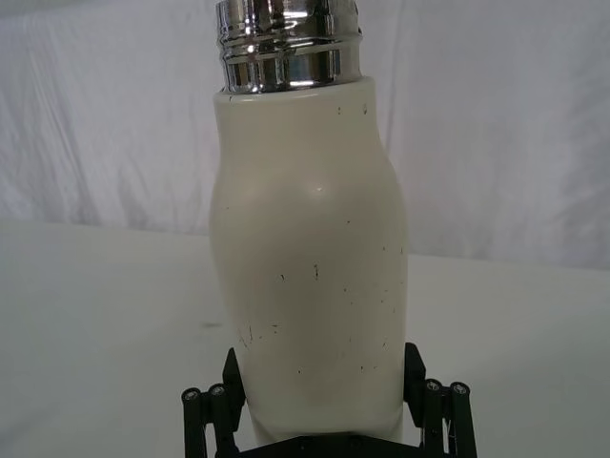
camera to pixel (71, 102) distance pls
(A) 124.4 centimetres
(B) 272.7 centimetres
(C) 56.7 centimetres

(C)

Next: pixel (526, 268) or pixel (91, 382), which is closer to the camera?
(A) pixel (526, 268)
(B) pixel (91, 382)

(B)

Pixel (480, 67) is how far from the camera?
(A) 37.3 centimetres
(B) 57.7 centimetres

(A)

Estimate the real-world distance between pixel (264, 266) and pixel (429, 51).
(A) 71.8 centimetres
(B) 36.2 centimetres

(B)

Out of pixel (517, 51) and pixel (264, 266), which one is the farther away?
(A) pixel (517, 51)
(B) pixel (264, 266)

(A)

